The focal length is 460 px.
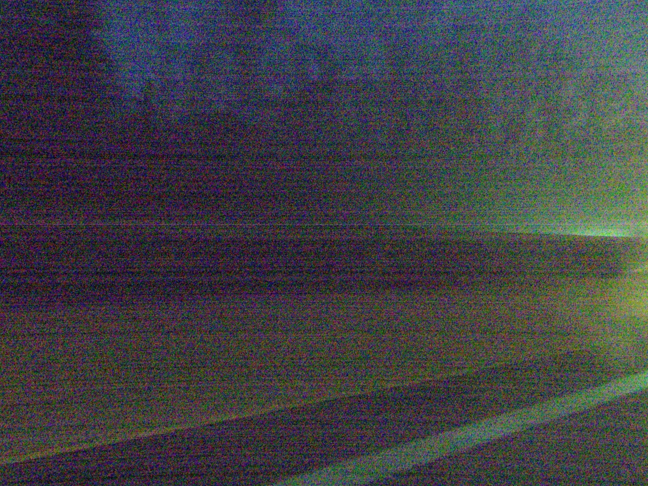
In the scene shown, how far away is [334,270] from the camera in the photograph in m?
5.47

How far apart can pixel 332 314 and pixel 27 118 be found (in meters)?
35.6

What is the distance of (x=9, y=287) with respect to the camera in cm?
364

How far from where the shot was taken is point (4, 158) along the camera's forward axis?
2776 cm

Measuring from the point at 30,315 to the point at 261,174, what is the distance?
46.7 m

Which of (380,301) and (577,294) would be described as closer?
(380,301)

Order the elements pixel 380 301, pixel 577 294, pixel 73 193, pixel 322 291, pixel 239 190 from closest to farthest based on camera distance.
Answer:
1. pixel 322 291
2. pixel 380 301
3. pixel 577 294
4. pixel 73 193
5. pixel 239 190

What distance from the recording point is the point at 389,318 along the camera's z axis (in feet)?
16.2

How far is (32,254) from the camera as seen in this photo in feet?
13.7

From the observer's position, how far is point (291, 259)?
18.1 feet

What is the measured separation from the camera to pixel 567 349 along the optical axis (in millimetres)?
6406

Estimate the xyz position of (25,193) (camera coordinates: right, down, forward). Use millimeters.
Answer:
(-17459, -2790, 26460)

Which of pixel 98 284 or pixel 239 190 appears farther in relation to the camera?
pixel 239 190

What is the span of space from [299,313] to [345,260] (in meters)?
1.66

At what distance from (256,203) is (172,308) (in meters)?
35.6

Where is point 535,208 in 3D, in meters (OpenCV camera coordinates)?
(26.96, -4.19, 58.60)

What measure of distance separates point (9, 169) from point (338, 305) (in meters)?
31.5

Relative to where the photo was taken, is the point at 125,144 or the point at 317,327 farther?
the point at 125,144

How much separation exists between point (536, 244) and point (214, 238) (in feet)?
20.9

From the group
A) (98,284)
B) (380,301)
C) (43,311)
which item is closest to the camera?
(43,311)

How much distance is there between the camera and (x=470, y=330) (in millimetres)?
5633

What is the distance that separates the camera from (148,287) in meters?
4.00

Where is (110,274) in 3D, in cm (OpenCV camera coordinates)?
(-197, 28, 419)
